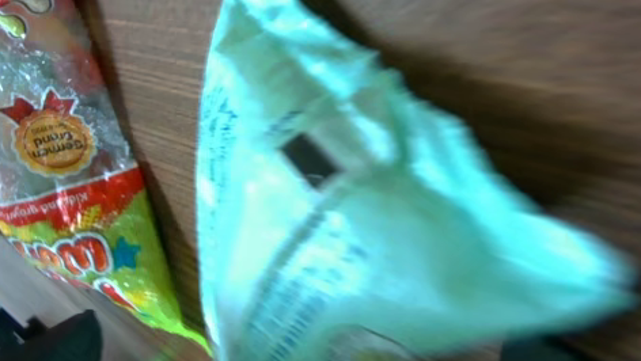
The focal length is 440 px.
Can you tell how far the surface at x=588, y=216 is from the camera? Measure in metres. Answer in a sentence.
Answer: In camera coordinates, the surface at x=588, y=216 has a depth of 0.079 m.
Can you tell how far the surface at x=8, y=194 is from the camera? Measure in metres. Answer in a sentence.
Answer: In camera coordinates, the surface at x=8, y=194 has a depth of 0.145 m.
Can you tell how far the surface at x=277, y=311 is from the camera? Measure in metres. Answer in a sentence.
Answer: In camera coordinates, the surface at x=277, y=311 has a depth of 0.079 m.
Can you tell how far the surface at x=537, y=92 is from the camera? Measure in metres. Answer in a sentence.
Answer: In camera coordinates, the surface at x=537, y=92 has a depth of 0.075 m.
